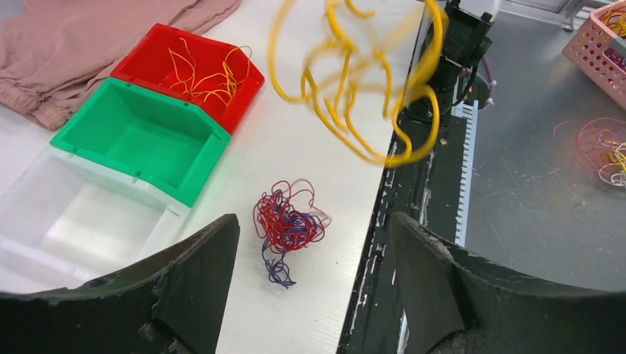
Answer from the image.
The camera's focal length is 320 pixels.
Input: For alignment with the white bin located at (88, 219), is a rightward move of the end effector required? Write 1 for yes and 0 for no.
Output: 0
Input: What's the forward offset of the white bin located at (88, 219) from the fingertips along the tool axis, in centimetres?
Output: 14.9 cm in the pointing direction.
